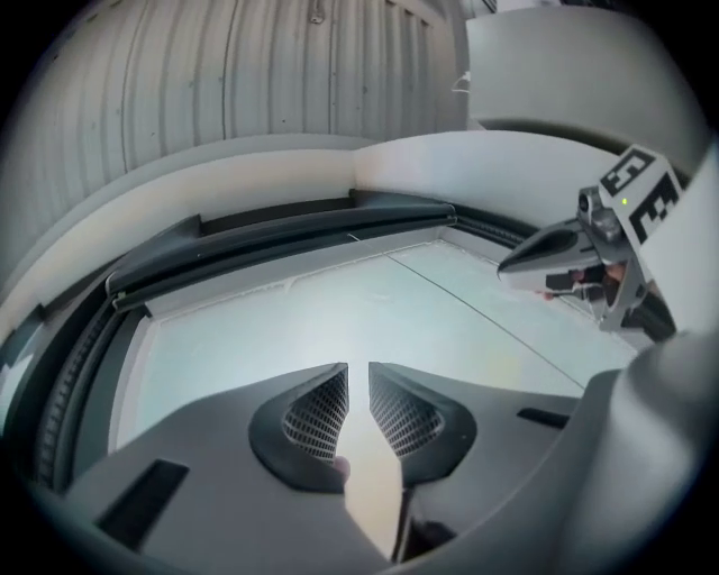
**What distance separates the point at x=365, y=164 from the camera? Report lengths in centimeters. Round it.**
84 centimeters or so.

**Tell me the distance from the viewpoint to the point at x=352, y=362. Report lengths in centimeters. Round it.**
It's 18 centimeters away.

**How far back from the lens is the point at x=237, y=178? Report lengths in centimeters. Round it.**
65 centimeters from the camera.

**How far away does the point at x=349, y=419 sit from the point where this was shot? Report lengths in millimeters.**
125 millimeters, roughly.

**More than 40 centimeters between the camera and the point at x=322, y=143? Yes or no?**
yes

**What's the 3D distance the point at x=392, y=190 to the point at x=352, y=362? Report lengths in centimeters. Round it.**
It comes to 80 centimeters.

